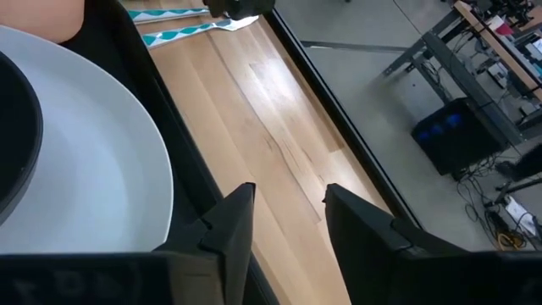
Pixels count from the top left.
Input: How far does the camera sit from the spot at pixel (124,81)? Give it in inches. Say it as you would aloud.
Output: eleven inches
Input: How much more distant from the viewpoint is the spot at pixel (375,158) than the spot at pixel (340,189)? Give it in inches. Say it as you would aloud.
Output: twelve inches
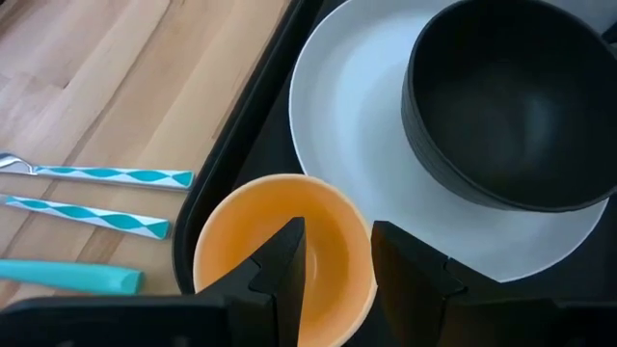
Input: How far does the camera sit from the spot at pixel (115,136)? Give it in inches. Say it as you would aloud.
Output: ten inches
